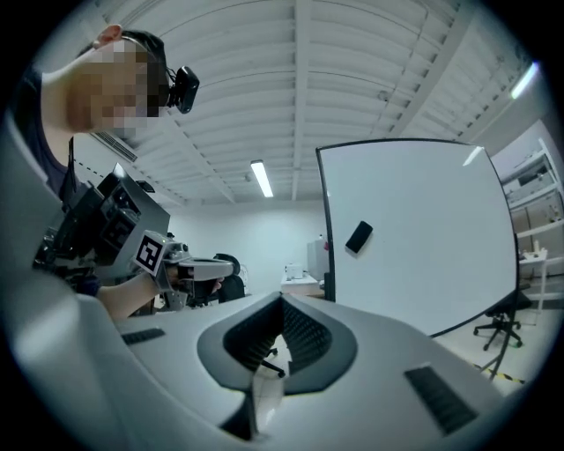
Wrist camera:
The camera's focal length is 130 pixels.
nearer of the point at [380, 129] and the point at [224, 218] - the point at [380, 129]
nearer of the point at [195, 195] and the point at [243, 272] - the point at [243, 272]
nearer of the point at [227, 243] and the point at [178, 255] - the point at [178, 255]
